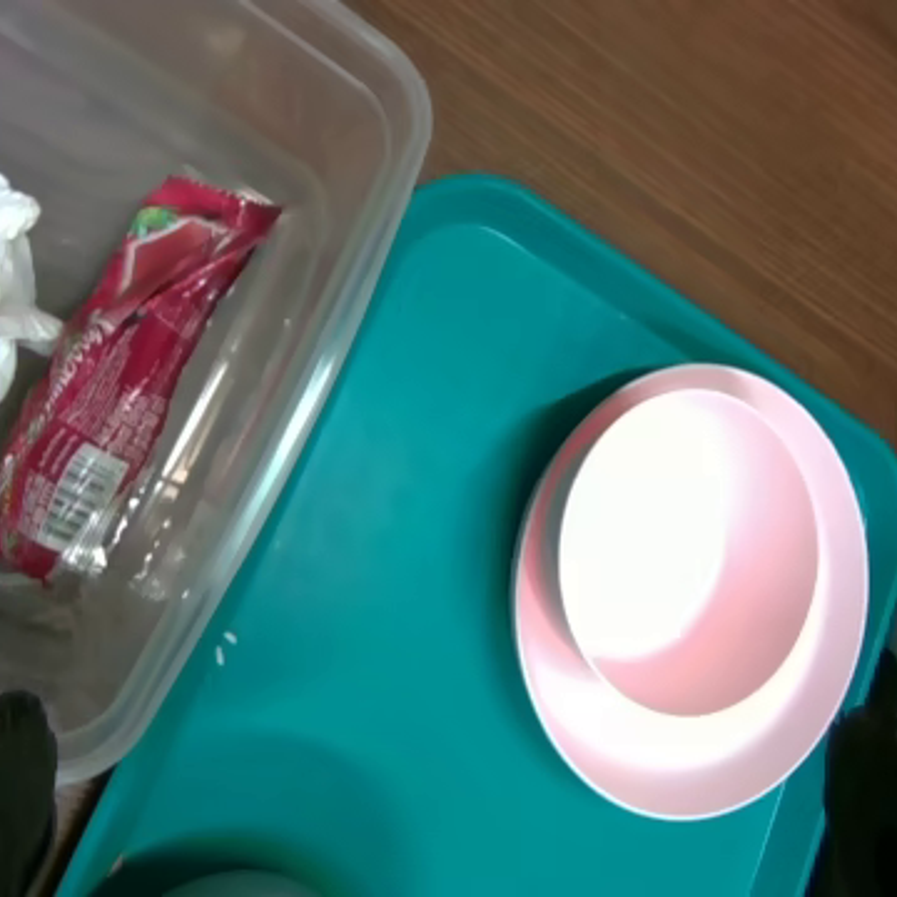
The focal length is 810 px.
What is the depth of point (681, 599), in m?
0.349
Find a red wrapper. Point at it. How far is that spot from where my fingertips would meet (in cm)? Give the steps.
Where the fingertips would meet: at (435, 738), depth ≈ 9.5 cm
Red wrapper: at (88, 424), depth ≈ 24.6 cm
Ahead = object depth - fingertip depth = 24.6 - 9.5 = 15.1 cm
Right of the fingertips ≈ -10.7 cm
Down from the fingertips ≈ -4.2 cm
Distance = √(ahead² + right² + down²) = √(15.1² + (-10.7)² + (-4.2)²) = 19.0 cm
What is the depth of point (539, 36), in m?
0.337
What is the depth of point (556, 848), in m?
0.328
